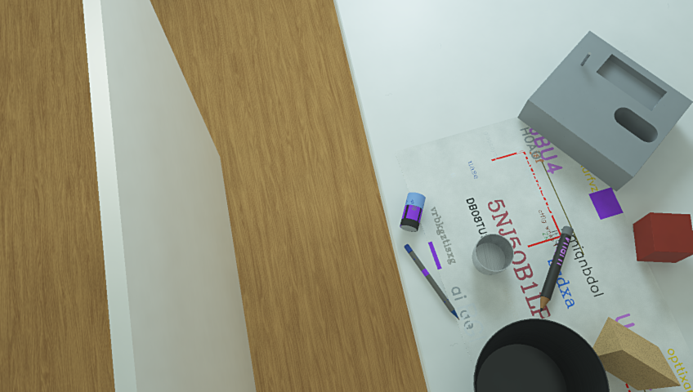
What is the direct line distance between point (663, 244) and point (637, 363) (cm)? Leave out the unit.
17.9
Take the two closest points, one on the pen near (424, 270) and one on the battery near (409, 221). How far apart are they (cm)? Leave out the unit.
1.9
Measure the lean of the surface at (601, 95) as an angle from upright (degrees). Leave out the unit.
90
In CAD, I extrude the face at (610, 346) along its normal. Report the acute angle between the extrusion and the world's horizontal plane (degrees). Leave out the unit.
0
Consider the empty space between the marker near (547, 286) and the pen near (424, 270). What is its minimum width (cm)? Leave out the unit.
10.9
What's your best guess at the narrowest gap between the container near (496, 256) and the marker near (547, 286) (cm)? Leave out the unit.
5.5
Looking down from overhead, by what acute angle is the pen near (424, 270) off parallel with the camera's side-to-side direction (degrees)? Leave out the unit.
56
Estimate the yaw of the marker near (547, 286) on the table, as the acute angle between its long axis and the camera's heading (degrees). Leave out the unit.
22
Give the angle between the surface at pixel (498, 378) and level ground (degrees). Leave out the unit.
0
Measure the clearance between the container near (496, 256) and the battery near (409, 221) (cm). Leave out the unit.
7.9
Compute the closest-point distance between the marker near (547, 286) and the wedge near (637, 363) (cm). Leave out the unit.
7.7
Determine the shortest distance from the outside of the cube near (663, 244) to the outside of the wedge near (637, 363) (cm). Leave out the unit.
9.2
